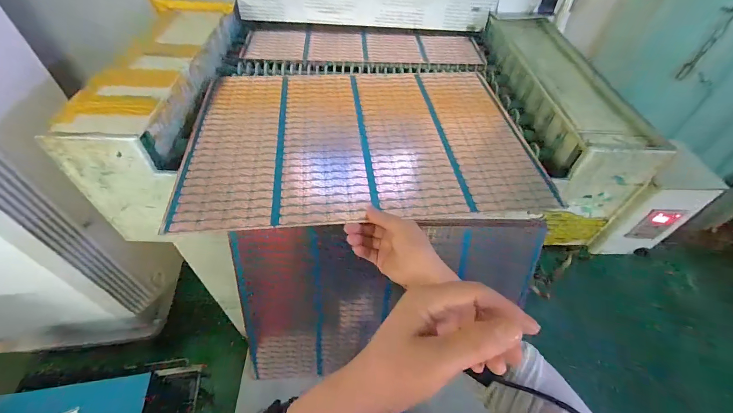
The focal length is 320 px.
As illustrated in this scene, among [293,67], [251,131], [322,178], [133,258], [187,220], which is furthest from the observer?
[133,258]

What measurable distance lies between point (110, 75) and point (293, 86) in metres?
0.323

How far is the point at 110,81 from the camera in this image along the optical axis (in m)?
0.578

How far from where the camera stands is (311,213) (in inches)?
18.83

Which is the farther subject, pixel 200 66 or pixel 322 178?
pixel 200 66

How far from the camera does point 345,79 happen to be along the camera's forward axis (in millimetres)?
721

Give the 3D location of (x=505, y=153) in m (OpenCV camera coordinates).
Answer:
(0.250, -0.095, 0.585)

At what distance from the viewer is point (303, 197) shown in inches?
19.57

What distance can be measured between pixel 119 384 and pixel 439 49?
1231 mm

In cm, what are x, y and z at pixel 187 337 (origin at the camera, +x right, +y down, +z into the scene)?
(-71.1, 51.9, 128.8)

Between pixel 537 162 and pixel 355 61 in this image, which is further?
pixel 355 61

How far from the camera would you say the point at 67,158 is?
0.498 metres

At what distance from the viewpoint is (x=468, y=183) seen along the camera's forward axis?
1.747ft

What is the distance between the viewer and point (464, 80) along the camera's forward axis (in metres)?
0.754

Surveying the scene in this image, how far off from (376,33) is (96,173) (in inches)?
29.04

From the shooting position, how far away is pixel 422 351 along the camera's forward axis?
0.227 metres

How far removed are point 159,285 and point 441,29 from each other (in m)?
1.310

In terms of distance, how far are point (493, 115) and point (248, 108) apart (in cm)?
49.4

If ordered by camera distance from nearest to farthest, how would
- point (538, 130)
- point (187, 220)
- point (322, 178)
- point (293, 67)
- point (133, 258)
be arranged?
point (187, 220), point (322, 178), point (538, 130), point (293, 67), point (133, 258)

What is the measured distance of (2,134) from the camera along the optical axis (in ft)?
2.300

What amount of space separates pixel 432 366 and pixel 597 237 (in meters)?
0.644

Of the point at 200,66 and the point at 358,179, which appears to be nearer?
the point at 358,179

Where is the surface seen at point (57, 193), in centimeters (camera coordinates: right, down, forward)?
(-80.2, -3.3, 84.3)
